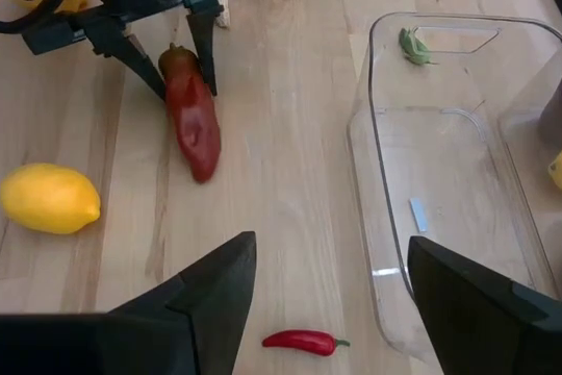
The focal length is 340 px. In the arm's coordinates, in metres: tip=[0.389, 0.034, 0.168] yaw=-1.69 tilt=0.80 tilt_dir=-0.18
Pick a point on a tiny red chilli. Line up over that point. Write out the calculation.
Tiny red chilli: at (301, 341)
Going straight down, the gripper lands at: (302, 305)
Gap right in the picture ~ -0.001 m
Gap up in the picture ~ -0.025 m
Picture right, in the arm's axes = (cos(yaw), sin(yaw)) = (cos(-1.69), sin(-1.69)) = (-0.119, -0.993)
Picture up, in the arm's axes = (-sin(yaw), cos(yaw)) = (0.993, -0.119)
Move = gap right * picture right + gap up * picture up = -0.001 * (-0.119, -0.993) + (-0.025) * (0.993, -0.119) = (-0.025, 0.004) m
New position = tip + move = (0.389, 0.034) + (-0.025, 0.004) = (0.364, 0.038) m
Distance to move = sqrt((-0.025)**2 + 0.004**2) = 0.025 m
Lined up before moving (within 0.02 m)? 0.025 >= 0.02, so no
